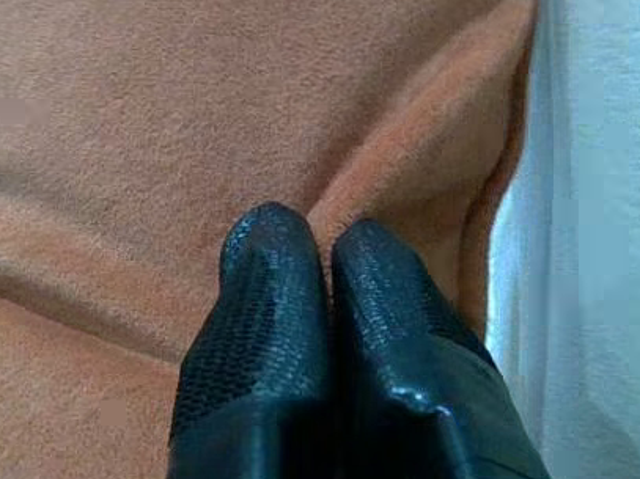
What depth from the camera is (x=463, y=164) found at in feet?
0.367

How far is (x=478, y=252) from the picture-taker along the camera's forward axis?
0.401 ft

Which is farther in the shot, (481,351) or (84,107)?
(84,107)

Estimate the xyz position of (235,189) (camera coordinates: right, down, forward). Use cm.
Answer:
(-1.5, -0.9, 11.2)

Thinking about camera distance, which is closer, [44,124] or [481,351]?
[481,351]

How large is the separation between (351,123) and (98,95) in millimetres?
48

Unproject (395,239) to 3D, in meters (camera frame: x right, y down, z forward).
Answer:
(0.010, 0.000, 0.090)

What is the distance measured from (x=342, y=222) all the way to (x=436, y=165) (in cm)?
2.1

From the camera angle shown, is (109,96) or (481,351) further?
(109,96)

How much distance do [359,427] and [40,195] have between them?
0.281 ft

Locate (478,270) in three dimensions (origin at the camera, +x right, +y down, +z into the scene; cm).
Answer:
(3.0, 0.6, 12.3)

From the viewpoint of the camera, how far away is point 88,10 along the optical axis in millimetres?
118

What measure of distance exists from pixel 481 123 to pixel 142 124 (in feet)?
0.199

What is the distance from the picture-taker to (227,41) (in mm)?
112

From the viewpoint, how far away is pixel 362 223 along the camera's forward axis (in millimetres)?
94

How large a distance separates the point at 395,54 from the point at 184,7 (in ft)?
0.129

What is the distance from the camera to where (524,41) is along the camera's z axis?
0.114m

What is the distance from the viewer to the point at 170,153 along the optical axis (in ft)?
0.373

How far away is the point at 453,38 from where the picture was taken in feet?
0.368

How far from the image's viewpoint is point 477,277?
0.404 feet

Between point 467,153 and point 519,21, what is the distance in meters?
0.026
